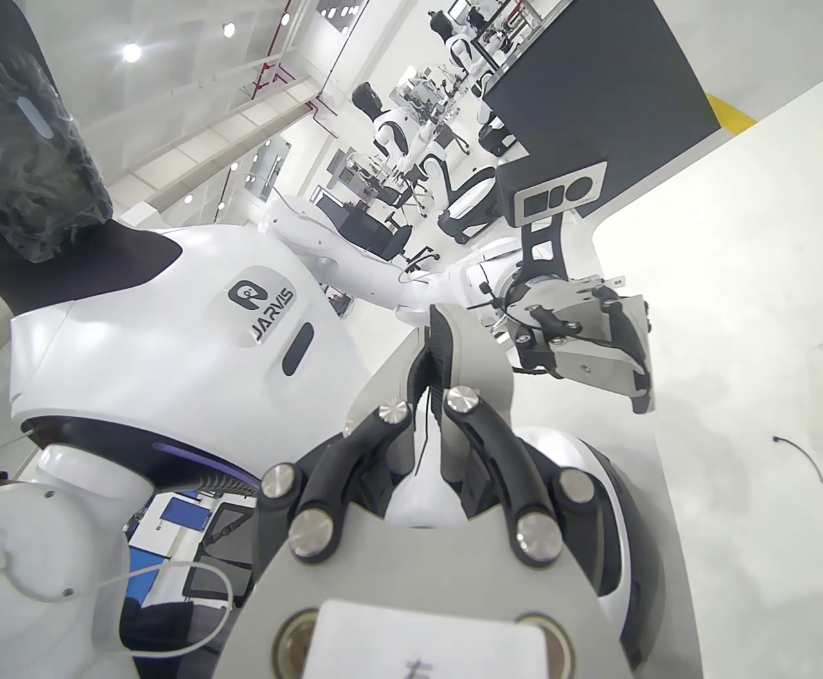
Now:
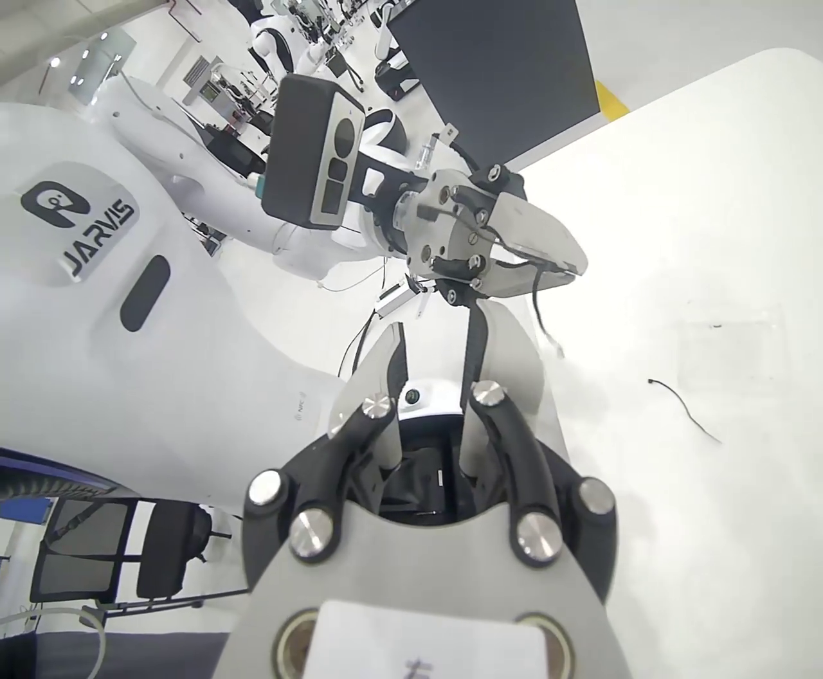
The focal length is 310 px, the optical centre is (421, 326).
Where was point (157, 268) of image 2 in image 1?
[305, 331]
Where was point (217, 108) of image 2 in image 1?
[352, 188]
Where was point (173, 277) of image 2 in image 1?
[316, 336]
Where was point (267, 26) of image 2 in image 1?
[385, 120]
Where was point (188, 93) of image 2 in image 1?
[330, 179]
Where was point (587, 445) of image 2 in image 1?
[699, 510]
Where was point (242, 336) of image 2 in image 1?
[359, 379]
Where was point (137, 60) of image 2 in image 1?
[292, 158]
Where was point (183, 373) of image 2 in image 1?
[317, 405]
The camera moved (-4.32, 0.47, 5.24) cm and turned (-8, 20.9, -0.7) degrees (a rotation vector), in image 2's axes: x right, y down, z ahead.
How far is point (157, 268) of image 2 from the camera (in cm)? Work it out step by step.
In image 1: (305, 331)
Lens distortion: too large to triangulate
Depth by eye ~ 23.0 cm
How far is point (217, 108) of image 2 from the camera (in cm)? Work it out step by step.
In image 1: (352, 188)
Lens distortion: too large to triangulate
Depth by eye ~ 391.3 cm
